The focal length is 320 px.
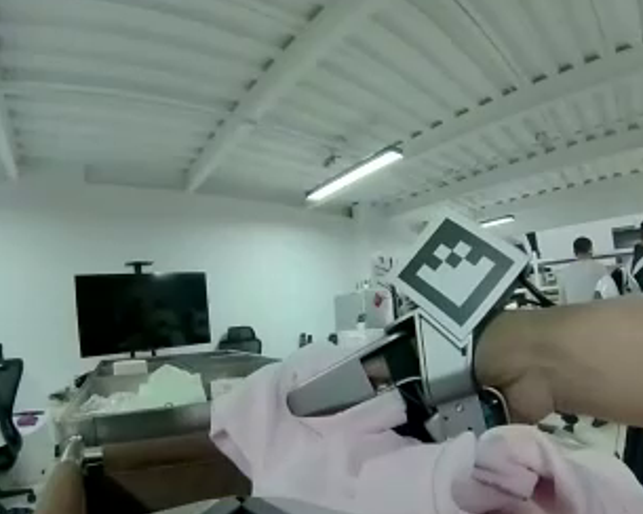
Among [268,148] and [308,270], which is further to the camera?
[308,270]

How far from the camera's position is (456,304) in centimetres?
18.3

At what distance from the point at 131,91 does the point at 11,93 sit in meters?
0.864

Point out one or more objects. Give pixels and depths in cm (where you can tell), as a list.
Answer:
- brown cart [154, 483]: 22.3 cm
- pink garment [418, 475]

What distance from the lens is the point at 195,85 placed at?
212.4 centimetres

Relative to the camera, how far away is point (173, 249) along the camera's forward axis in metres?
3.103

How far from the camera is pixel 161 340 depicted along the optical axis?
245.5cm

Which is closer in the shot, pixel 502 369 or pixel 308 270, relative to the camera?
pixel 502 369

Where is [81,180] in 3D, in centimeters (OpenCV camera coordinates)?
(-227.2, -88.2, 258.8)

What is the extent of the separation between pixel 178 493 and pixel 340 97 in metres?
2.816

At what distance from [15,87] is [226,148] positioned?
5.504 feet

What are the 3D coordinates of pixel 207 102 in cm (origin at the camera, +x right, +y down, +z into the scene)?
(-81.8, -124.1, 233.6)

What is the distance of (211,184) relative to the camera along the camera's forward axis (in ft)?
11.721

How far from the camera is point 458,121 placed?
2970mm

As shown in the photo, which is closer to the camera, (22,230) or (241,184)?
(22,230)

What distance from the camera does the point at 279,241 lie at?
404.9 centimetres

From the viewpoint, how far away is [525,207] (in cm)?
501.5

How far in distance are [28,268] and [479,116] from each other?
4219 mm
